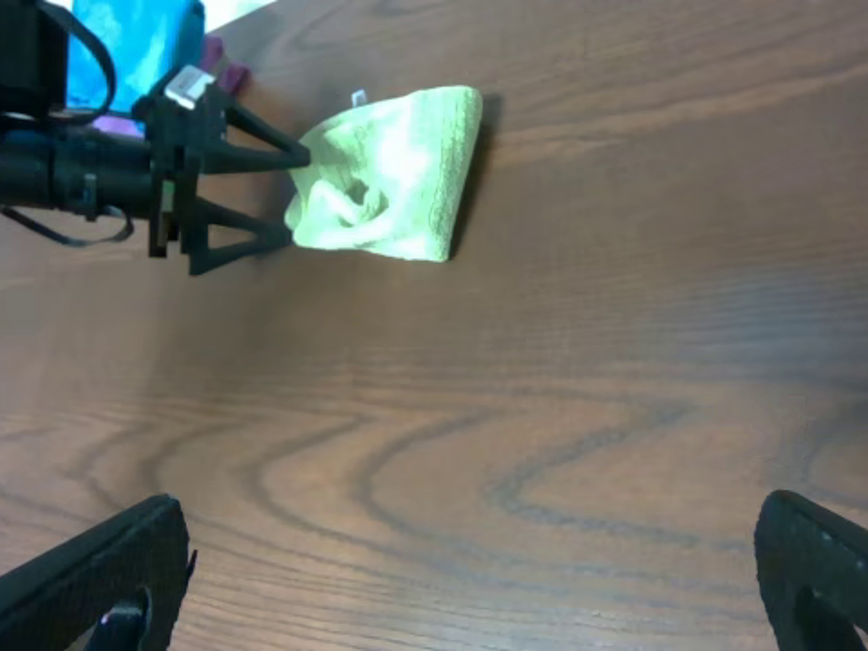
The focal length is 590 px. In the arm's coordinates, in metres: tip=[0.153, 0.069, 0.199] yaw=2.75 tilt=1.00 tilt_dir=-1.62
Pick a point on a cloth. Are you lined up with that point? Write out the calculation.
Cloth: at (382, 179)
Spot straight below the gripper: (684, 596)
Gap right in the image: about -0.164 m
Gap up in the image: about 0.281 m
Image right, in the arm's axes = (cos(yaw), sin(yaw)) = (cos(2.75), sin(2.75)) = (-0.924, 0.382)
Image up, in the arm's axes = (-sin(yaw), cos(yaw)) = (-0.382, -0.924)
Move = gap right * image right + gap up * image up = -0.164 * (-0.924, 0.382) + 0.281 * (-0.382, -0.924) = (0.044, -0.322) m
Goal = tip + move = (0.153, 0.069) + (0.044, -0.322) = (0.197, -0.253) m
Distance to move = sqrt(0.044^2 + (-0.322)^2) = 0.325 m
Lined up (within 0.02 m)? 0.325 >= 0.02, so no
